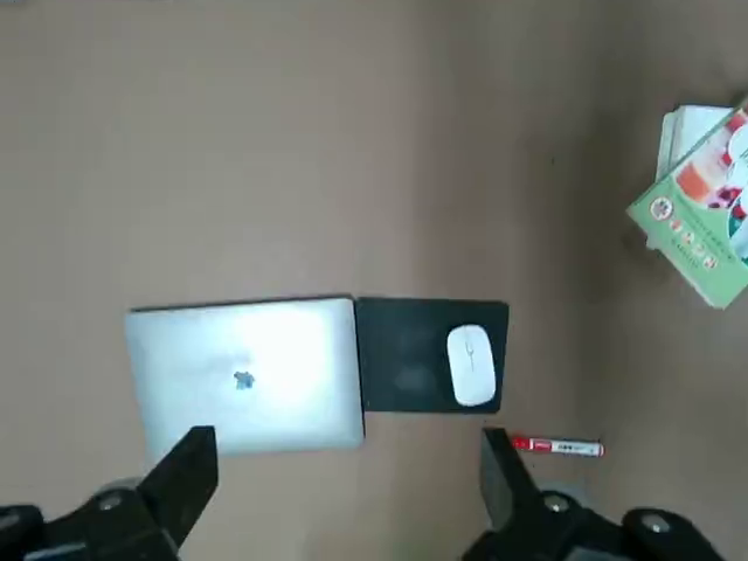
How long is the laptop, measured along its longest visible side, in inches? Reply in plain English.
Looks like 12 inches.
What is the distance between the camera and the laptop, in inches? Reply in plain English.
It's roughly 24 inches from the lens.
